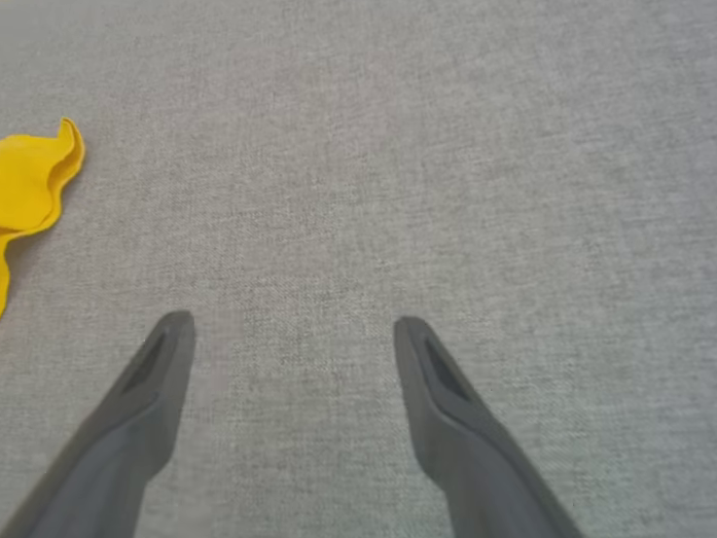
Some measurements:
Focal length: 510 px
In camera coordinates, the spot at pixel x=639, y=487 has a depth of 5 inches.
From the viewpoint of this photo, the spot at pixel x=1, y=356 is 6 inches away.
The spot at pixel x=282, y=366 appears at a camera distance of 6 inches.
The z-distance from the camera to the spot at pixel x=709, y=475 is 5 inches.
The camera sees the spot at pixel x=358, y=45 at a depth of 8 inches.
From the viewpoint of this photo, the spot at pixel x=596, y=142 is 6 inches away.
Measured from the camera, the spot at pixel x=640, y=496 is 5 inches away.
The distance of the spot at pixel x=358, y=45 from the spot at pixel x=639, y=487 is about 7 inches.
